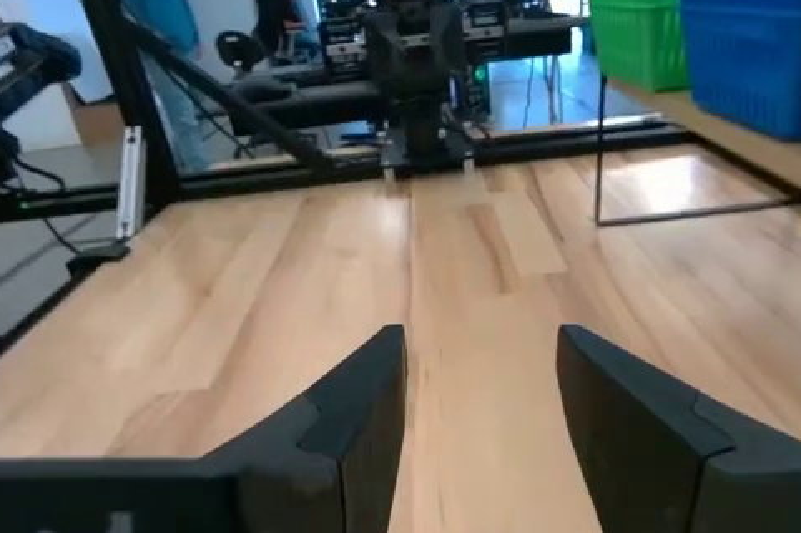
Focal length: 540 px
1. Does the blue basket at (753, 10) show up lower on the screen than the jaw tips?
nope
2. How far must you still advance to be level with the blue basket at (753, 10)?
about 18.0 cm
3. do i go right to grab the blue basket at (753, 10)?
yep
